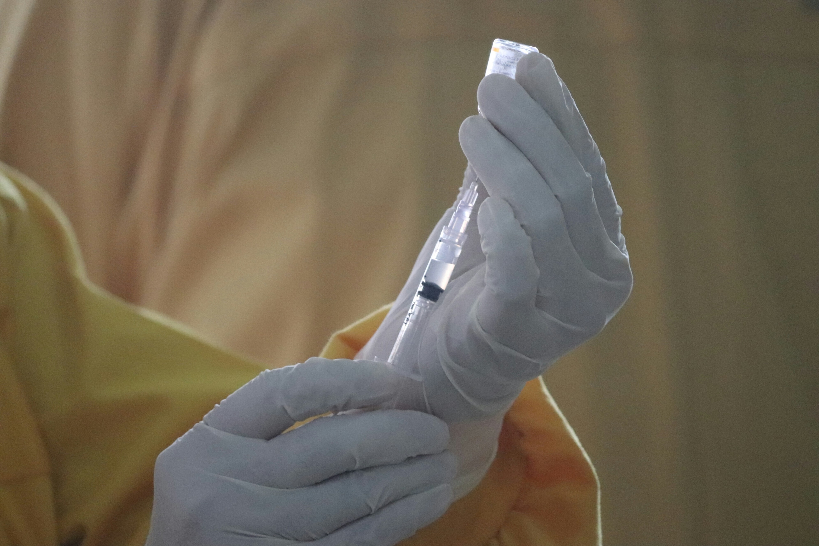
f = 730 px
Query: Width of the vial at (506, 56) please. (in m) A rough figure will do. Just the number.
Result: 0.02
